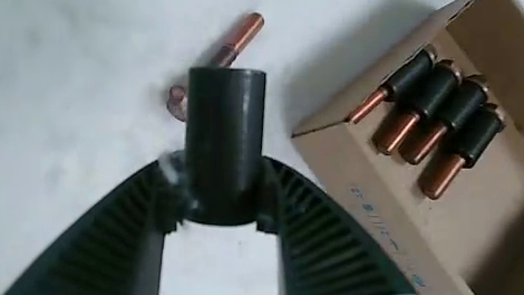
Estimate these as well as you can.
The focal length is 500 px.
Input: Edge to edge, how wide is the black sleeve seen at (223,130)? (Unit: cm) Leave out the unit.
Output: 2
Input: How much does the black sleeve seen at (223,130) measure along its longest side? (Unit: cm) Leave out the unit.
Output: 4
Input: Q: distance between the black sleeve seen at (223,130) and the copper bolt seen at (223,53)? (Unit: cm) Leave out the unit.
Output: 14
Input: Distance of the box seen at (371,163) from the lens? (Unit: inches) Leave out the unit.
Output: 9
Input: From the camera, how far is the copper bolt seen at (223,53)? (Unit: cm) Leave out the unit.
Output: 25
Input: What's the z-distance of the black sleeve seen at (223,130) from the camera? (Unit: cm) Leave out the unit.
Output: 12
